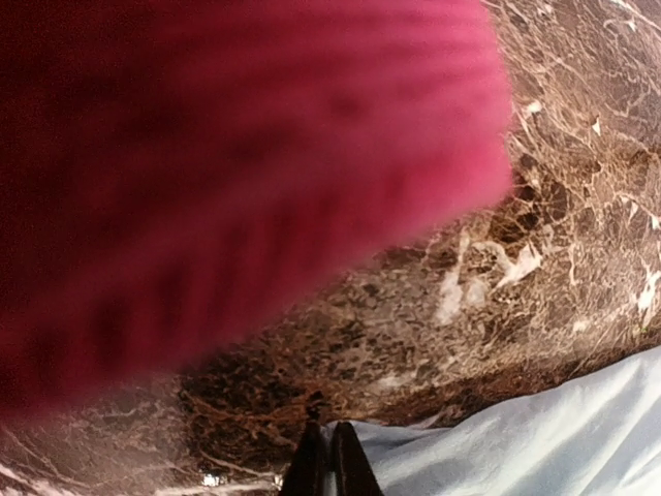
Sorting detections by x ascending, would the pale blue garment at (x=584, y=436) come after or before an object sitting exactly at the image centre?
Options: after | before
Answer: after
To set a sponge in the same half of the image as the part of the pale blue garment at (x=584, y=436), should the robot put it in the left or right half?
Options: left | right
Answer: right
